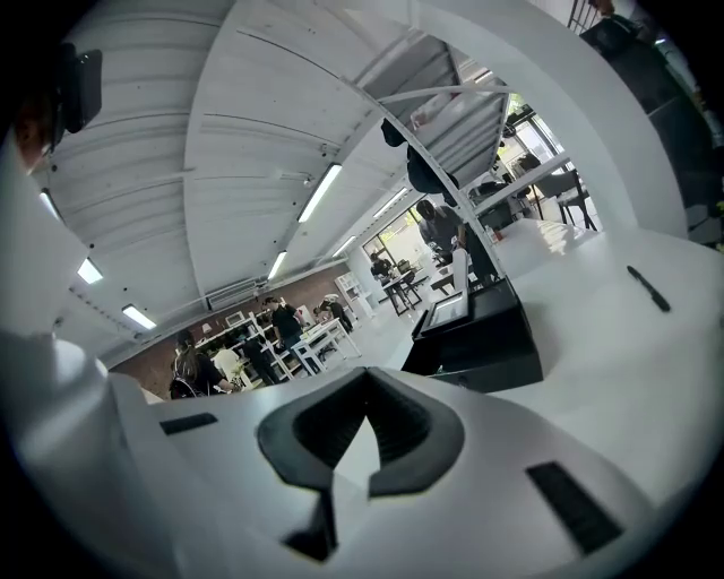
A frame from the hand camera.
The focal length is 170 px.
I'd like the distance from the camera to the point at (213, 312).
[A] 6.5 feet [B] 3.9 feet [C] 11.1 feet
C
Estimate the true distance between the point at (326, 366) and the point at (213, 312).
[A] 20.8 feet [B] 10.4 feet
B
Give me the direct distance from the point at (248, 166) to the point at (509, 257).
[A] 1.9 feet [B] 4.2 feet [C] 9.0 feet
C
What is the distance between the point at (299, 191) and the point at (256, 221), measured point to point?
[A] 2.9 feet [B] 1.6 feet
A
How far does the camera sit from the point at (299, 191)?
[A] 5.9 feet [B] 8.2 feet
B
